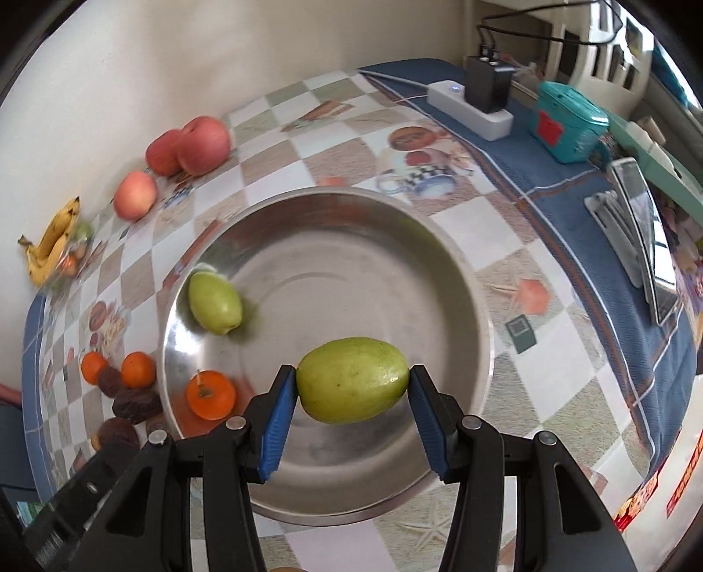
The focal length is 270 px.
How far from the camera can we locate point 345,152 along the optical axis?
0.239m

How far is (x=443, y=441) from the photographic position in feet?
0.222

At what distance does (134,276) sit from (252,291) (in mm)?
180

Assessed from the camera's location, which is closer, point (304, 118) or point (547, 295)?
point (547, 295)

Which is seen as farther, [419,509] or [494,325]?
[494,325]

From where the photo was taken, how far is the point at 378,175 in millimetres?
226

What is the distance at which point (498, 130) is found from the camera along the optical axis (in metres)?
0.226

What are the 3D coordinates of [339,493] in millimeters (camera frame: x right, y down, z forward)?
(-7, 113, 131)

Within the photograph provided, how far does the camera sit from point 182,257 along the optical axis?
0.765 feet

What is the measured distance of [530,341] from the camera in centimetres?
15.9

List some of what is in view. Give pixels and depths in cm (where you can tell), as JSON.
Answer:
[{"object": "white power strip", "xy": [470, 108], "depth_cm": 22.7}, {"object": "steel bowl", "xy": [462, 273], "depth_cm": 15.3}, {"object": "green guava", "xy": [353, 379], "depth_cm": 10.1}, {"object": "tangerine", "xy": [210, 395], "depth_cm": 15.4}, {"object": "checked tablecloth", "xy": [273, 154], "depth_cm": 26.1}, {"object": "teal box", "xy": [571, 122]}]

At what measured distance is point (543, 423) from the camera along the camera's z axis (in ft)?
0.449

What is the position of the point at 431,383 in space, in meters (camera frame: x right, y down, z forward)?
(0.031, 0.031, 0.097)

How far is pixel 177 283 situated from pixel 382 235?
16.8 centimetres

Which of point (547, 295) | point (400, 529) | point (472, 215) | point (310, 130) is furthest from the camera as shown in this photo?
point (310, 130)

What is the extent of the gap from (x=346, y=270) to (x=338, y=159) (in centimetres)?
12.2

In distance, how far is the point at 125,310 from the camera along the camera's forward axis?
230mm

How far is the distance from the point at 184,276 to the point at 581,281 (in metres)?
0.326
